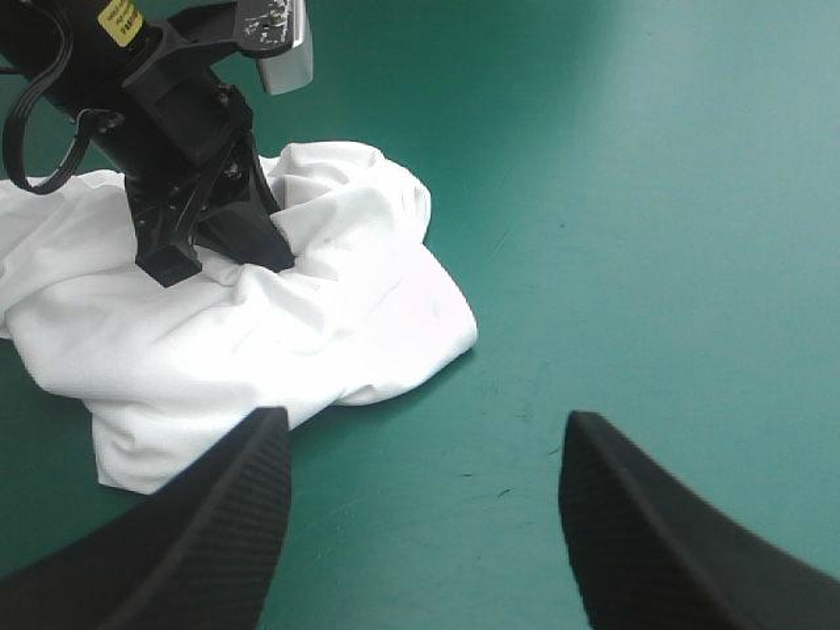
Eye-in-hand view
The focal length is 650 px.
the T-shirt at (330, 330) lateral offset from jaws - Left 5 centimeters.
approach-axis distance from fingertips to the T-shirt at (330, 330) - 21 centimeters.
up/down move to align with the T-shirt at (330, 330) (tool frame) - Down 7 centimeters.
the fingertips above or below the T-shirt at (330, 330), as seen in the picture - Below.
